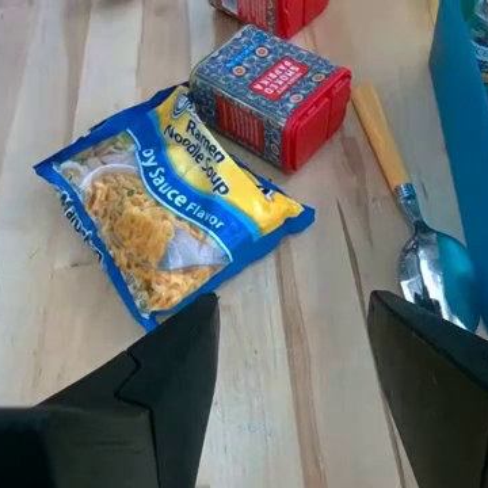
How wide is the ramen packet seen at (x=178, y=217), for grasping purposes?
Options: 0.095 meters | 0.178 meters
0.095 meters
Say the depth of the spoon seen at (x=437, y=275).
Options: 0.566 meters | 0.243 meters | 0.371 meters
0.243 meters
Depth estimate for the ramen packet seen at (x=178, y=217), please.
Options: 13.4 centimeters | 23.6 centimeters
23.6 centimeters
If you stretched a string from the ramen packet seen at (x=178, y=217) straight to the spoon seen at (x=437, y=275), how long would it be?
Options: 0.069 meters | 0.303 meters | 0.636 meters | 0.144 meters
0.144 meters
